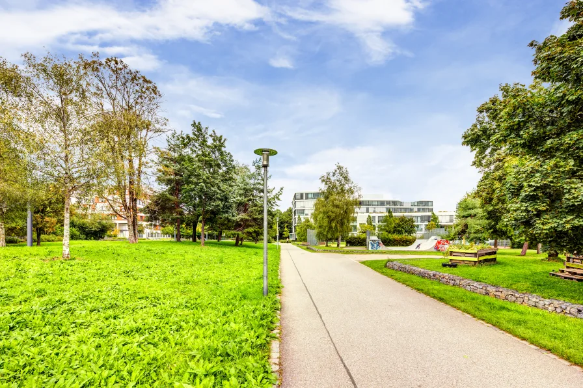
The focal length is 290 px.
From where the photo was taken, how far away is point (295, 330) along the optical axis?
5664mm

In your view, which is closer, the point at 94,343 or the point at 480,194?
the point at 94,343

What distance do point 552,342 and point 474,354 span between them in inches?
62.2

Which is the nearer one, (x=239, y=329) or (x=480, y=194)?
(x=239, y=329)

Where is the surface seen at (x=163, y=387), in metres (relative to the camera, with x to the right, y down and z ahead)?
(-1.49, 2.25, 3.38)

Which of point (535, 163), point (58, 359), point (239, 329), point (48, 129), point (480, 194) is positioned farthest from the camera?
point (480, 194)

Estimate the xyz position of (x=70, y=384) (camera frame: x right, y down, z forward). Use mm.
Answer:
(-2565, 2210, 3379)

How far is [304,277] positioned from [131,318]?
800cm

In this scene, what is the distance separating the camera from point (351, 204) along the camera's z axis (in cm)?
3388

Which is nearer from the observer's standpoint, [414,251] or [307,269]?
[307,269]

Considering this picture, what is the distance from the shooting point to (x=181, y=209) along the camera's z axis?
30.1m

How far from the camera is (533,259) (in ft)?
64.7

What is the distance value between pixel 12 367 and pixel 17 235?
1611 inches

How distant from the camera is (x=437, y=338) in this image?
5281mm

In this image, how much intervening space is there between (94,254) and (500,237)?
24879mm

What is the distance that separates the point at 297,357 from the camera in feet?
14.6

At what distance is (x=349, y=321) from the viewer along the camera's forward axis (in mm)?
6230

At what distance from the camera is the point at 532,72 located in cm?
914

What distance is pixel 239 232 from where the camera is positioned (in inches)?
1150

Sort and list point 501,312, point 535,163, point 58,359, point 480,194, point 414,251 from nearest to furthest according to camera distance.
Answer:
point 58,359 < point 501,312 < point 535,163 < point 480,194 < point 414,251

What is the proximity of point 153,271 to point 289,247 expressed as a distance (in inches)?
1346

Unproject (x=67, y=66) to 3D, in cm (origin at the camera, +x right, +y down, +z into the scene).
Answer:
(-1111, -635, 1446)

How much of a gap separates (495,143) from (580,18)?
3952mm
